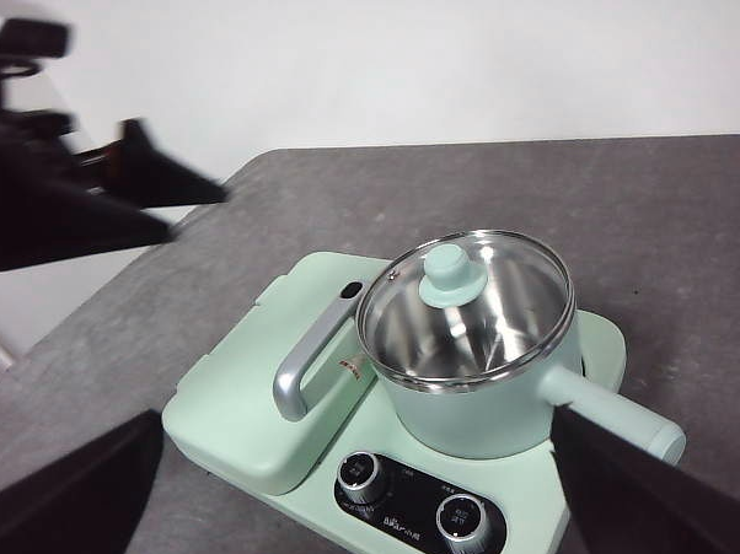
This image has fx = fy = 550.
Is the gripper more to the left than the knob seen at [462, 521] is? yep
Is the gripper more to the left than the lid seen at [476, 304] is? yep
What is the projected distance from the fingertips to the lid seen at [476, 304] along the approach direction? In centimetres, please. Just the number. 24.6
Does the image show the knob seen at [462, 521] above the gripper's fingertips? nope
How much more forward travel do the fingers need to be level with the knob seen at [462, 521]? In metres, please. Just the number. 0.173
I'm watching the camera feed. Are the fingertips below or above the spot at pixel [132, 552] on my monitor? above
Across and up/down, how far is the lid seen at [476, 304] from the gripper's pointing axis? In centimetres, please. right 8.2 and down 7.2
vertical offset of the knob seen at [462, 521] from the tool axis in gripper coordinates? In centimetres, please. down 19.2
